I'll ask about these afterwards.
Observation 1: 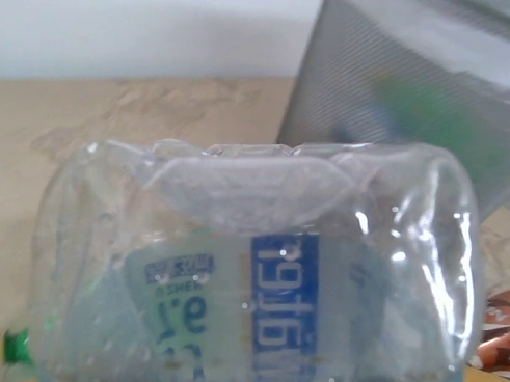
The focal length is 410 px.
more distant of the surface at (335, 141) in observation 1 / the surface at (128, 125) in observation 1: The surface at (128, 125) in observation 1.
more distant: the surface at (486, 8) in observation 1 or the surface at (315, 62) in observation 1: The surface at (315, 62) in observation 1.
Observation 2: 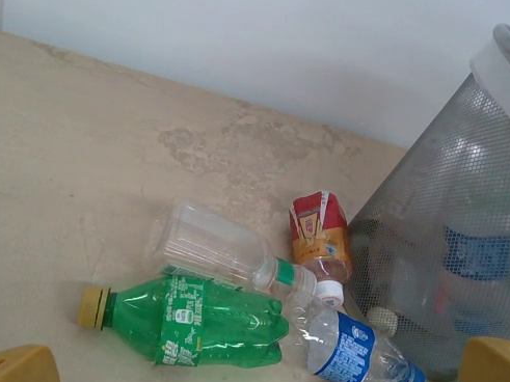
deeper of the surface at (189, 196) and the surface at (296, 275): The surface at (189, 196).
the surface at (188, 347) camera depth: 28.7 cm.
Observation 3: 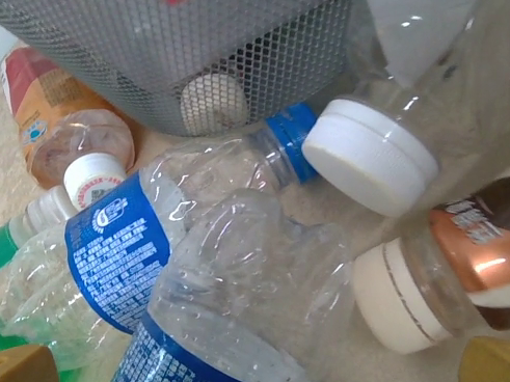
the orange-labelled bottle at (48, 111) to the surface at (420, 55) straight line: 18.4 cm.
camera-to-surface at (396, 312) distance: 11.1 cm.
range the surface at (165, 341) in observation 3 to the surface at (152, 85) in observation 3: 10.9 cm.
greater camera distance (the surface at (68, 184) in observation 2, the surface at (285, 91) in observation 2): The surface at (285, 91) in observation 2.
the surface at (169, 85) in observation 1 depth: 63.5 cm.
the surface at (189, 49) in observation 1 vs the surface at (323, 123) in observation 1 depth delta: 30.6 cm.
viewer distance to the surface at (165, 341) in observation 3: 10.1 cm.
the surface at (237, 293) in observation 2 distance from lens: 33.6 cm.
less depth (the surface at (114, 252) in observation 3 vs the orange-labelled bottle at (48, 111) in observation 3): The surface at (114, 252) in observation 3.
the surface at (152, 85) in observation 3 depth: 17.0 cm.
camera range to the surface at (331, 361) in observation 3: 13.9 cm.
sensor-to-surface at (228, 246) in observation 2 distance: 34.3 cm.
